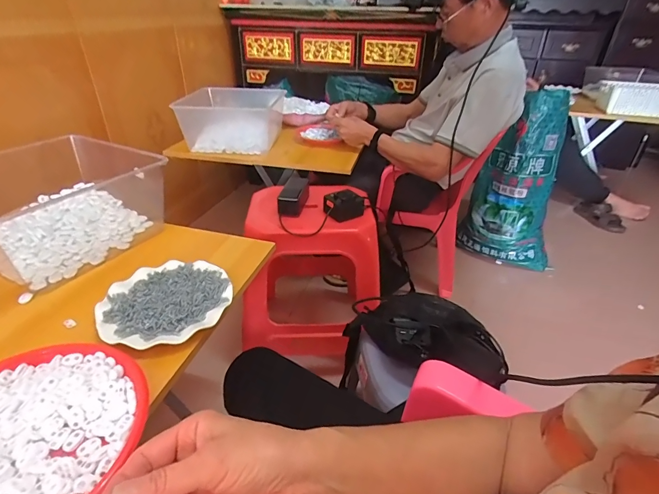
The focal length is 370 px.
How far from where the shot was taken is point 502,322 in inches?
55.42

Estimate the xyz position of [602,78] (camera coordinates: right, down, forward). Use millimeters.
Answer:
(1263, -778, 1733)

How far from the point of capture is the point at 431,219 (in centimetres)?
121.6

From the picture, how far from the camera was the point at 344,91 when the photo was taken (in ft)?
5.562

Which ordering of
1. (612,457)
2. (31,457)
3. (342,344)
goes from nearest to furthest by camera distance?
(612,457)
(31,457)
(342,344)

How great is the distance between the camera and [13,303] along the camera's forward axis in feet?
1.857

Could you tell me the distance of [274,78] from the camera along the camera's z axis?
1.787 meters

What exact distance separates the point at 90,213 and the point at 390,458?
74.3cm

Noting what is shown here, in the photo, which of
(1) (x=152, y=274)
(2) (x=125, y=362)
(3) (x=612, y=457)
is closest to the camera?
(3) (x=612, y=457)

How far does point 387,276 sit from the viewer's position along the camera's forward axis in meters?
1.322

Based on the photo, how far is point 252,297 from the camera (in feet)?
2.956

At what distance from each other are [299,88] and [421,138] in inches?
36.85

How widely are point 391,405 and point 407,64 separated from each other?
1400 millimetres

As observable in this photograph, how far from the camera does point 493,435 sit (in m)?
0.339

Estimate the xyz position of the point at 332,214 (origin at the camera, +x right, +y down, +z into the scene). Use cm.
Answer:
(0.7, -7.6, 88.2)

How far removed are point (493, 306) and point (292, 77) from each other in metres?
1.331

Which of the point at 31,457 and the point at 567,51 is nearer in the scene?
the point at 31,457

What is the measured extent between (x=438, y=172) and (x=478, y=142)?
201mm

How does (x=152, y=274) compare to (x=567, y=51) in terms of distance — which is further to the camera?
(x=567, y=51)

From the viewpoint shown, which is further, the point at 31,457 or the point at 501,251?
the point at 501,251

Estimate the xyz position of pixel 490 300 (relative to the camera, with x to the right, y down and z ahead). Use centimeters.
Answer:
(62.5, 20.7, 145.5)

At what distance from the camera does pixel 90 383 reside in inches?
16.85

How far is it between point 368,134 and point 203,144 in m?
0.497
